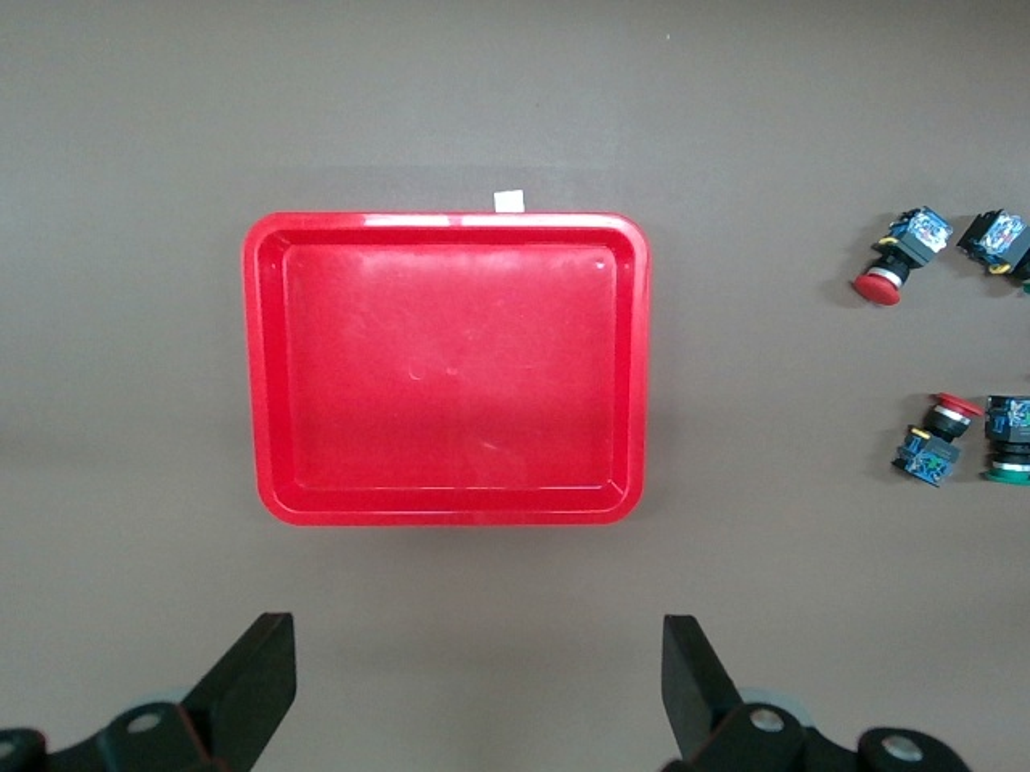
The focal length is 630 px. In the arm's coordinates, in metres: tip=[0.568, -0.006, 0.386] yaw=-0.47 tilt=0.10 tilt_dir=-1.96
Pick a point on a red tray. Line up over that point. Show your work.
Red tray: pixel (448, 362)
Spot straight below the gripper: (504, 382)
Gap right in the image ≈ -0.049 m
Gap up in the image ≈ 0.019 m
Image right, in the arm's axes = (cos(yaw), sin(yaw)) = (cos(-0.47), sin(-0.47)) = (0.892, -0.453)
Image up, in the arm's axes = (-sin(yaw), cos(yaw)) = (0.453, 0.892)
Move = gap right × image right + gap up × image up = -0.049 × (0.892, -0.453) + 0.019 × (0.453, 0.892) = (-0.035, 0.039) m
Target = tip + move = (0.568, -0.006) + (-0.035, 0.039) = (0.533, 0.033) m
Length of the move = √((-0.035)² + 0.039²) = 0.052 m
Already lined up (within 0.02 m)? 0.052 ≥ 0.02, so no
